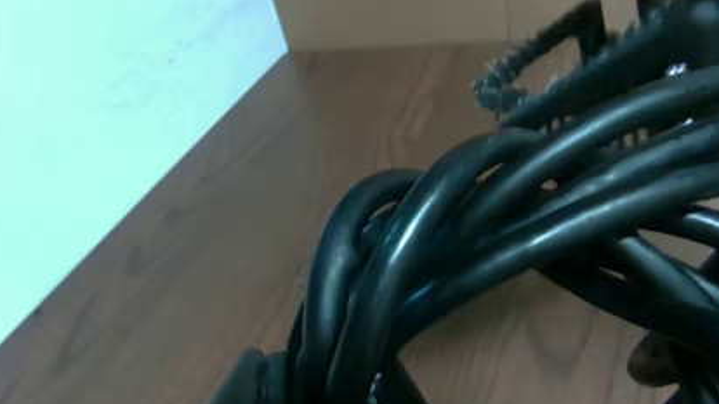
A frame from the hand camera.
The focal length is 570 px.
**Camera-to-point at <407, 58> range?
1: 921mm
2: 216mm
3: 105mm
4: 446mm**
1

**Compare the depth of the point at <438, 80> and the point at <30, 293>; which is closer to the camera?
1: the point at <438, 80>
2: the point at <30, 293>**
2

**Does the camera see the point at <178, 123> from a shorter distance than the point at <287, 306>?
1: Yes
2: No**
2

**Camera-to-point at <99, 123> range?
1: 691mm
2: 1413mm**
1

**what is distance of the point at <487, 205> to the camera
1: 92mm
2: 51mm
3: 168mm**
1

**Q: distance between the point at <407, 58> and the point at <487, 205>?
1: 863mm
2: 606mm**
1

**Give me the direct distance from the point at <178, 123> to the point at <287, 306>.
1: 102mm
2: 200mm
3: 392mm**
3

